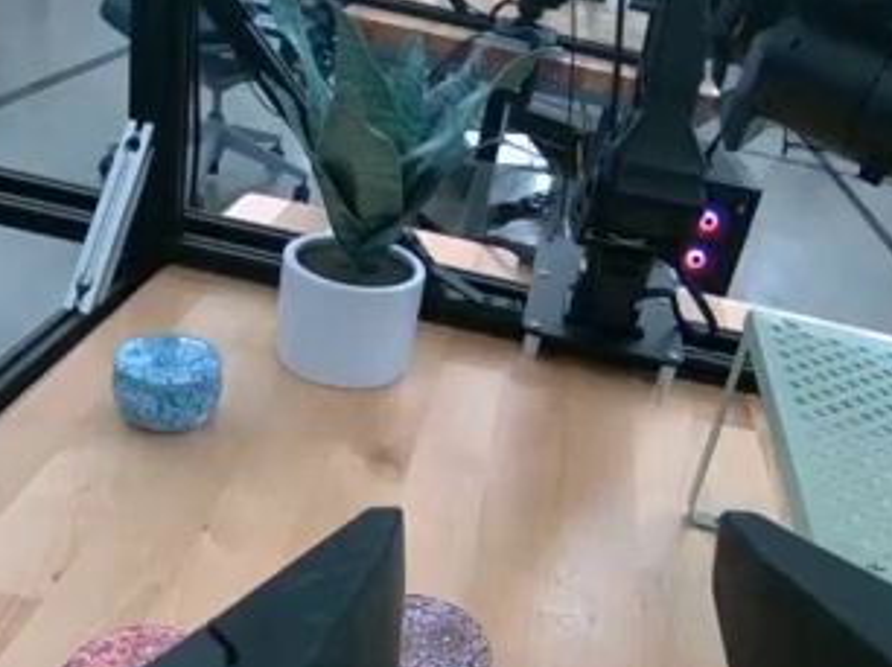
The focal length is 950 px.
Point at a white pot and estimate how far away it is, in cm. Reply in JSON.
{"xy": [348, 324], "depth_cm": 60.9}
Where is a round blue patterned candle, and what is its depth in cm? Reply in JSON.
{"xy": [167, 371], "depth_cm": 53.7}
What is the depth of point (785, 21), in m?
0.413
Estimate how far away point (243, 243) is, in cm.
76.8
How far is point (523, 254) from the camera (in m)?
0.879
